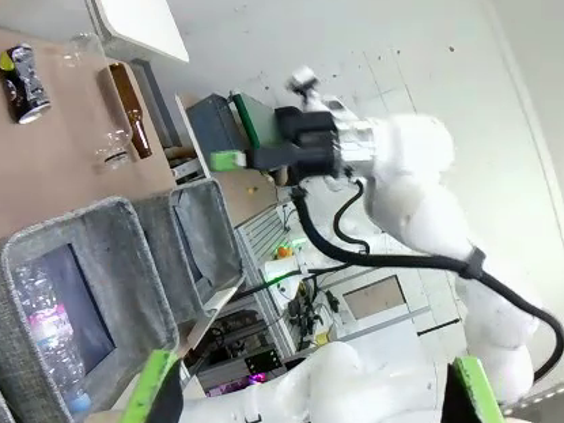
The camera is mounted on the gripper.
[request] What depth would a depth sensor at the camera report for the surface at (129, 26), in inches? Format: JSON
[reply] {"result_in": 46.0}
[request] Measure how far the surface at (55, 231) and the surface at (63, 287) are from each other. Report lengths in inches. Format: JSON
[reply] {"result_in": 2.9}
[request] Taking the surface at (193, 261) as the closer one, how much farther is the surface at (541, 275), in inches? Format: JSON
[reply] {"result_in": 90.4}
[request] Tell me how far it is between the surface at (129, 26) and the surface at (397, 207). Report lengths in inches. Format: JSON
[reply] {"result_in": 34.7}
[request] Does the surface at (63, 287) lie beyond 16 inches of the camera? Format: JSON
[reply] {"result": true}
[request] Find the distance between the surface at (193, 261) and the surface at (541, 275). Report lengths in inches. Format: JSON
[reply] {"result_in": 123.8}
[request] depth of the surface at (397, 207)
Report lengths in inches. Format: JSON
[reply] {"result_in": 26.1}
[request] Distance of the surface at (280, 371) from the lens, in inches? Format: JSON
[reply] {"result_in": 80.5}
